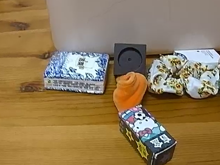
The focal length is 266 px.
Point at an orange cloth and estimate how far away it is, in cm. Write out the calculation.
Position in the image: (130, 89)
Edges: (123, 74), (136, 105)
Size in pixels = sqrt((136 - 123)^2 + (105 - 74)^2) = 34 px
Real size ≈ 2.9 cm
Distance from the camera = focal length * real size / size in pixels = 266 * 2.9 / 34 = 22.7 cm
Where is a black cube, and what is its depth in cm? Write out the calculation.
Position in the image: (130, 59)
Edges: (113, 60), (145, 60)
Size in pixels = 145 - 113 = 32 px
Real size ≈ 3.2 cm
Distance from the camera = focal length * real size / size in pixels = 266 * 3.2 / 32 = 26.6 cm
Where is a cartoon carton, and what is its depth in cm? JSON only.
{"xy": [147, 139], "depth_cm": 19.9}
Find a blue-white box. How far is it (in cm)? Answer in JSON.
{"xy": [76, 72], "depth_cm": 25.8}
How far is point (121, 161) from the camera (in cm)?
21.2
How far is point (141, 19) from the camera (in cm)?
26.6
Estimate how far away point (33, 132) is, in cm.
23.1
